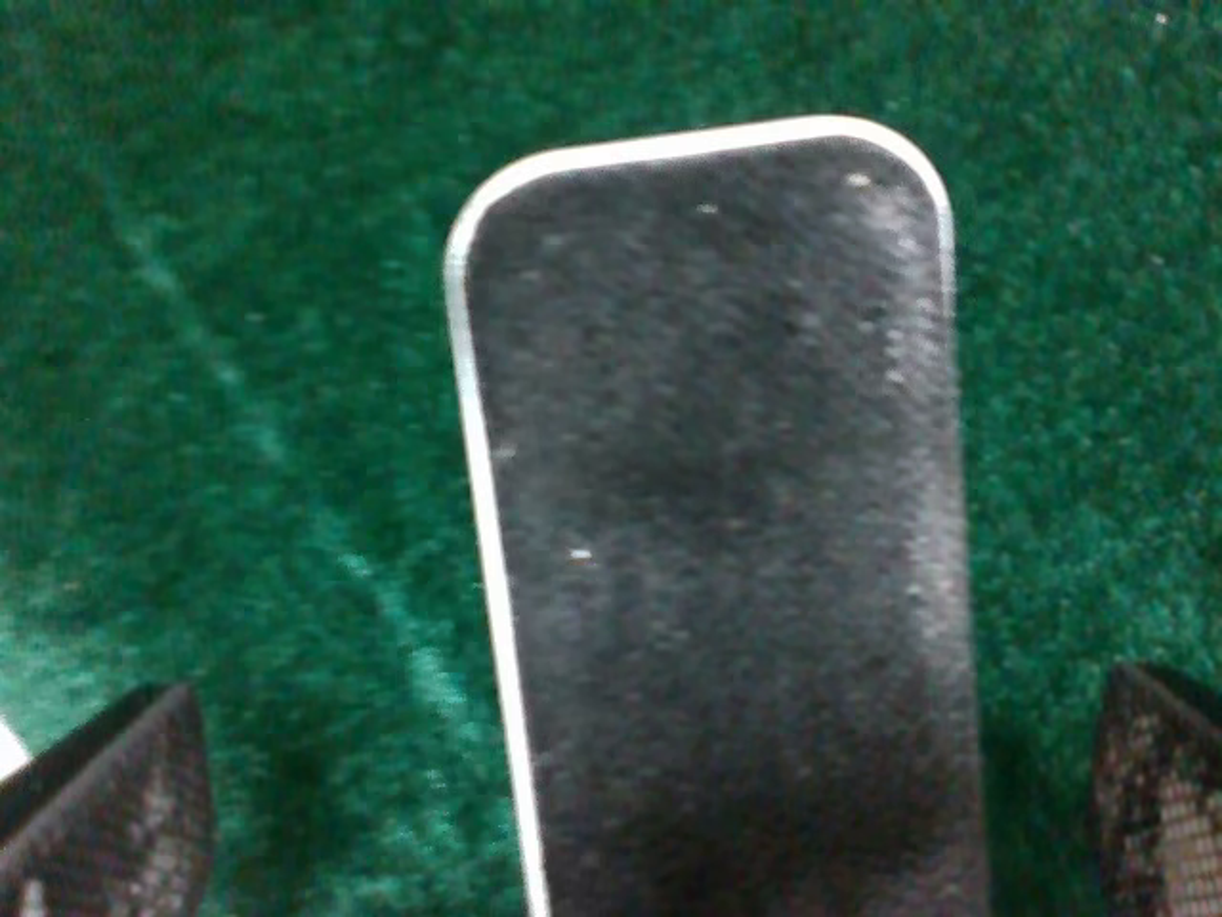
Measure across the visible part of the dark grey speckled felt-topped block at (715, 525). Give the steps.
Real size: about 5.4 cm
Opposite edges: (480, 539), (962, 512)
Size in the image = sqrt((962 - 480)^2 + (539 - 512)^2) = 483 px
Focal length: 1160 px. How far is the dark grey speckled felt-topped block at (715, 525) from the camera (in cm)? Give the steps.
Depth = focal length * real size / size in the image = 1160 * 5.4 / 483 = 13.0 cm
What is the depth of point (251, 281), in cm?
15.7
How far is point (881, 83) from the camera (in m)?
0.152
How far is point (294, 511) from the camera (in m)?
0.163
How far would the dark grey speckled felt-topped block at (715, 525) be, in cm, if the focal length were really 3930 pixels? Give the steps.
Depth = focal length * real size / size in the image = 3930 * 5.4 / 483 = 43.9 cm
